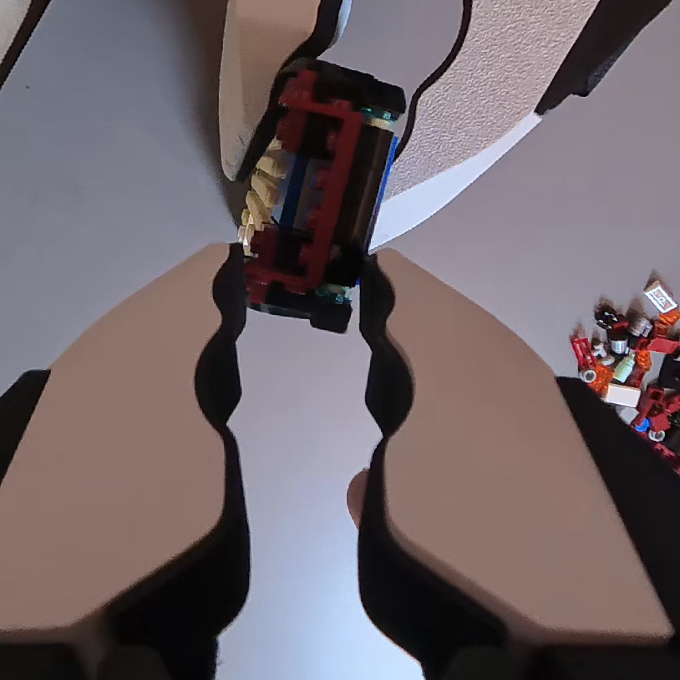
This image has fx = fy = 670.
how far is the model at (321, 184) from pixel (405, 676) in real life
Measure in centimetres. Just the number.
34.5

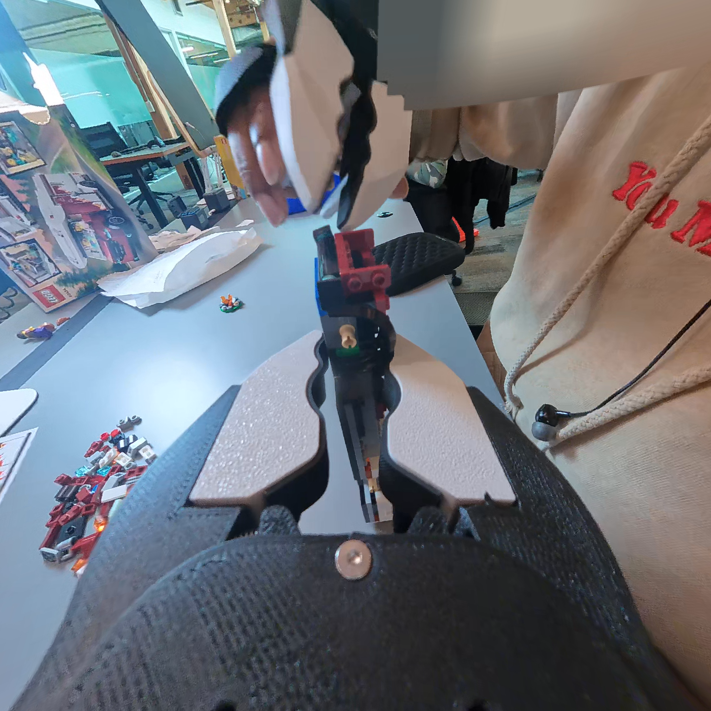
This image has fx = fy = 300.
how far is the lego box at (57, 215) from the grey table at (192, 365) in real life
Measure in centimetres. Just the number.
41.2

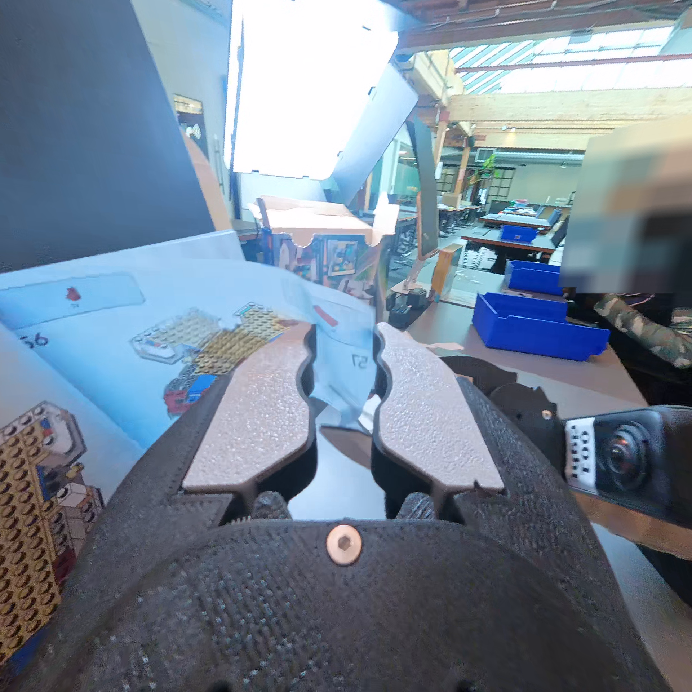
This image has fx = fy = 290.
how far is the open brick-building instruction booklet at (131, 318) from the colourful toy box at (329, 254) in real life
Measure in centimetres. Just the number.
37.7

